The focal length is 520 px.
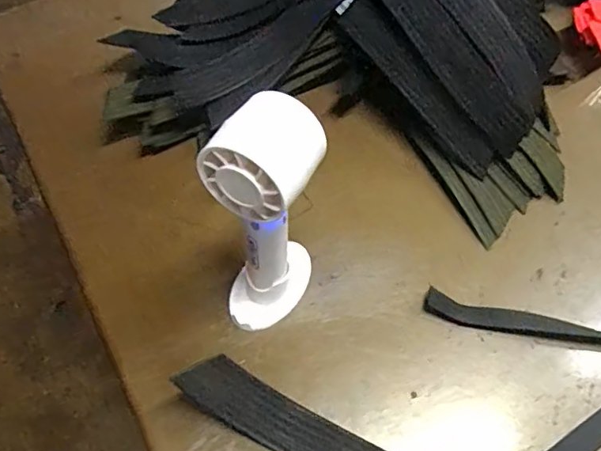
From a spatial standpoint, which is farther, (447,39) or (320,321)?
(447,39)

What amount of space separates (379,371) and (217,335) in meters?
0.113

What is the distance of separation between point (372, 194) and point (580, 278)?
16.8 cm

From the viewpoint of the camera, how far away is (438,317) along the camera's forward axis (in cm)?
36.0

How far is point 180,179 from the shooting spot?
17.19 inches

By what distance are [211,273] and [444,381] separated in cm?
18.4

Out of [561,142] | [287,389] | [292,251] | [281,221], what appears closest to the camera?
[281,221]

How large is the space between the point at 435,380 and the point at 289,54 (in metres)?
0.285

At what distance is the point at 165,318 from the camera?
0.382 metres

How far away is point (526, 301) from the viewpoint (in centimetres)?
36.1

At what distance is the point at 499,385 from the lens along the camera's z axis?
13.12 inches

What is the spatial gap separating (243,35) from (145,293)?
0.229m

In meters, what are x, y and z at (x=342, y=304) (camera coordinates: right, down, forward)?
(0.030, 0.056, 0.370)

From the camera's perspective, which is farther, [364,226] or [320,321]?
[364,226]

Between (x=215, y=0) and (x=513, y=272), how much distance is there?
343mm

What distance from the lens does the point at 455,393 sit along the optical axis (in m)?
0.332

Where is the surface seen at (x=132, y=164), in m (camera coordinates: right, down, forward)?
(-0.141, -0.051, 0.451)

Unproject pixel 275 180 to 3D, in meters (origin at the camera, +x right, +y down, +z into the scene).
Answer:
(-0.012, -0.021, 0.248)

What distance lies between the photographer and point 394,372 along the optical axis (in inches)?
13.52

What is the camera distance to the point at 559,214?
0.394 metres

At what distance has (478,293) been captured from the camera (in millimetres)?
368

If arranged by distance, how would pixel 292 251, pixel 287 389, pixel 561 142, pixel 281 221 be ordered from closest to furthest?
pixel 281 221 → pixel 287 389 → pixel 292 251 → pixel 561 142
